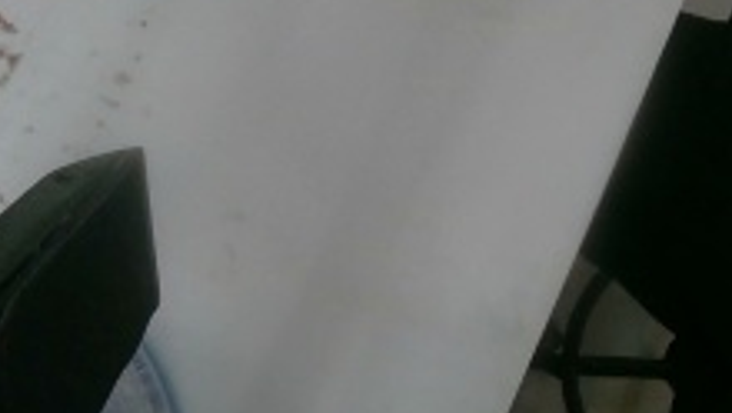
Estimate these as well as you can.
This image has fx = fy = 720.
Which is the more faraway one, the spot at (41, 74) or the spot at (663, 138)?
the spot at (663, 138)
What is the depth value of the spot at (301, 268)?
approx. 27cm
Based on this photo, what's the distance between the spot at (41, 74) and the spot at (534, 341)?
approx. 21cm
